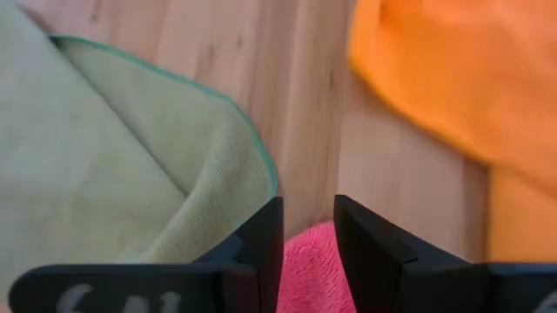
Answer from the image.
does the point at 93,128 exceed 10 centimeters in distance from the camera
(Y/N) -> Y
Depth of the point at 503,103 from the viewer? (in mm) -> Maybe 184 millimeters.
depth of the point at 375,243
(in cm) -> That's 6.8 centimeters.
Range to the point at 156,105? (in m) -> I'd estimate 0.248 meters.
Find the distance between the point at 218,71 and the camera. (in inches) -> That's 9.7 inches.
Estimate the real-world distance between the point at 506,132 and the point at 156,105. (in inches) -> ~10.5 inches
